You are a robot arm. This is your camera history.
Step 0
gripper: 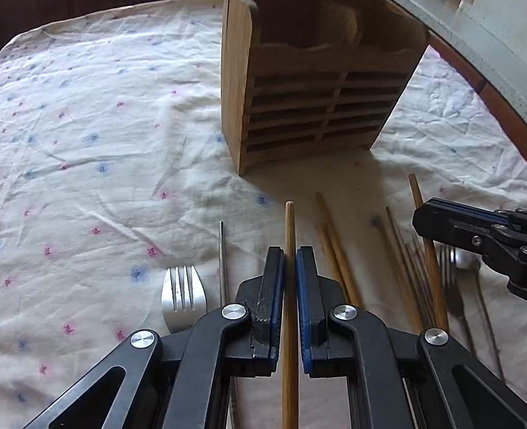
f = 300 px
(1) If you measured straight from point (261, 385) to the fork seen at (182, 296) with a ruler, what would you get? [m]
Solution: about 0.075 m
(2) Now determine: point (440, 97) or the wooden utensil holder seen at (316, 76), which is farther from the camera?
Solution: point (440, 97)
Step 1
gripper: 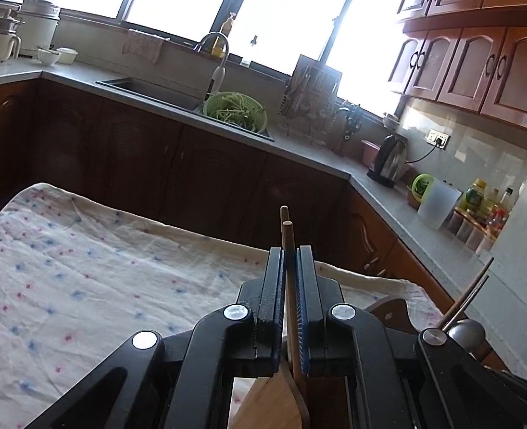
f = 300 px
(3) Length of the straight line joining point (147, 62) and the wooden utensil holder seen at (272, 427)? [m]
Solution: about 1.685 m
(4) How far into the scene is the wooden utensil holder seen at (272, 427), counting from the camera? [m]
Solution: about 0.159 m
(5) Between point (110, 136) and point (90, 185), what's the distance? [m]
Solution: about 0.248 m
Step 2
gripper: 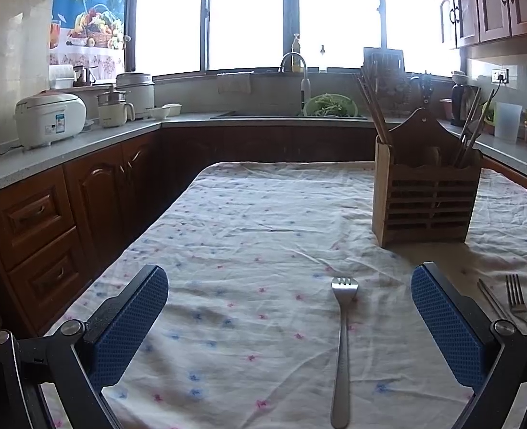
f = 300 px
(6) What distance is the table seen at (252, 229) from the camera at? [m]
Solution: about 0.443 m
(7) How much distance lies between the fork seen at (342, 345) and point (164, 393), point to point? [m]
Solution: about 0.152 m
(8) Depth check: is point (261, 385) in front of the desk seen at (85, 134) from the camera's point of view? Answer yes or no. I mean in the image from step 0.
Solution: yes
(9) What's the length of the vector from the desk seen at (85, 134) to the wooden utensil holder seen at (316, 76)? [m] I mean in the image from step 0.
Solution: about 0.216 m
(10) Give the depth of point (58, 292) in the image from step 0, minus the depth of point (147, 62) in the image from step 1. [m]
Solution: -1.219 m
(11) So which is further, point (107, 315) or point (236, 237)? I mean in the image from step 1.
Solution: point (236, 237)
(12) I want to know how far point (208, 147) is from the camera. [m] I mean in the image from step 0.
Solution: about 0.252 m
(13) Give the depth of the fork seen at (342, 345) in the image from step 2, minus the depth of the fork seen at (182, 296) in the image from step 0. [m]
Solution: 0.054 m
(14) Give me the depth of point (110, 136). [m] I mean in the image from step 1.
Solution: about 1.048 m
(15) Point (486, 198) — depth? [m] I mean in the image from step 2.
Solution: about 0.502 m
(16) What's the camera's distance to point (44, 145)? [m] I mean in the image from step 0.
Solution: about 0.228 m
